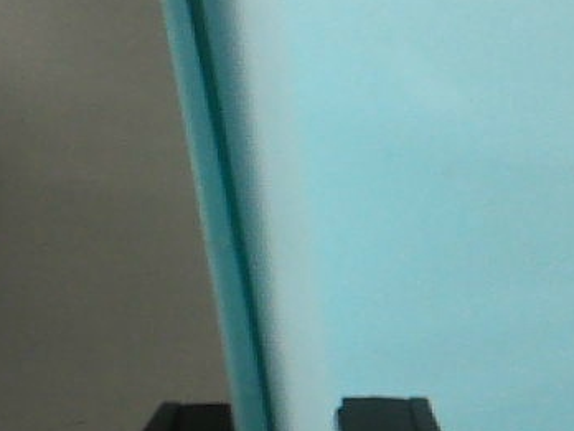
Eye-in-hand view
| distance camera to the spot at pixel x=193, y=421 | 0.101 metres |
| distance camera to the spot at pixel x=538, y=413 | 0.218 metres |
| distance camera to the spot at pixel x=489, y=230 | 0.195 metres |
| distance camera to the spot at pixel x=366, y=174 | 0.193 metres |
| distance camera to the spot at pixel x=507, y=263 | 0.199 metres |
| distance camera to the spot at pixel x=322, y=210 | 0.202 metres |
